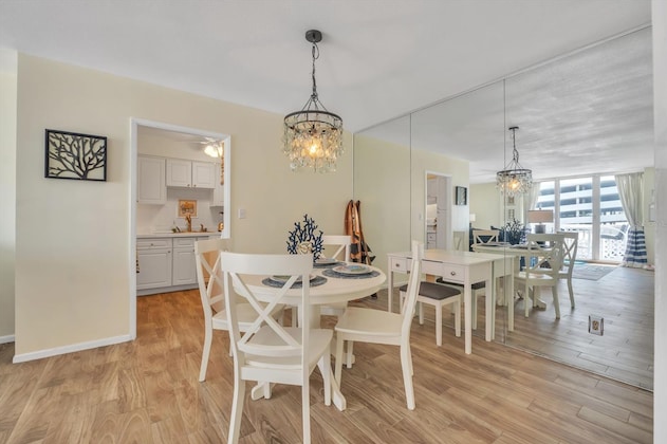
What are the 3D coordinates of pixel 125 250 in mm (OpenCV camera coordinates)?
(-1940, 261, 2650)

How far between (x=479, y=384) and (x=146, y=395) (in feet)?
7.23

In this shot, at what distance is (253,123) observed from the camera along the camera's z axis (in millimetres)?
3392

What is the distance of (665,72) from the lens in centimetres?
68

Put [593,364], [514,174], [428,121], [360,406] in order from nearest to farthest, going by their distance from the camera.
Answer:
[360,406] < [593,364] < [514,174] < [428,121]

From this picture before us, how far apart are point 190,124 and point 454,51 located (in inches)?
101

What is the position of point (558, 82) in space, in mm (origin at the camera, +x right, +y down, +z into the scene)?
(1795, -1107, 2262)

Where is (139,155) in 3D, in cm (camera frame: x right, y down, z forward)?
(-302, -103, 443)

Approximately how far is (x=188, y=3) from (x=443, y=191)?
2.93 m

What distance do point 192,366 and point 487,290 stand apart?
103 inches

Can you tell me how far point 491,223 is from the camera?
2.78 meters

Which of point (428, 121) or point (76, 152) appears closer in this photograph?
point (76, 152)

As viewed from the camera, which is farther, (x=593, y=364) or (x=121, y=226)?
(x=121, y=226)

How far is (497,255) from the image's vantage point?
8.97ft

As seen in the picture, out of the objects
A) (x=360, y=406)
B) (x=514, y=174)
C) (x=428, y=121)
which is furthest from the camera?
(x=428, y=121)

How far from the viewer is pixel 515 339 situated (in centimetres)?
253

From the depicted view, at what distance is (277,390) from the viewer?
6.21ft

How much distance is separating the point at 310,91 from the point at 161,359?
9.20 ft

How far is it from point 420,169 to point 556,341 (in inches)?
87.4

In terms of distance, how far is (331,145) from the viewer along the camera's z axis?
7.30 ft

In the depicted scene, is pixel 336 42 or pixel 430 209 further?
pixel 430 209

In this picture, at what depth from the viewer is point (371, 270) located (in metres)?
2.07

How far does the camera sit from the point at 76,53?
2296 mm
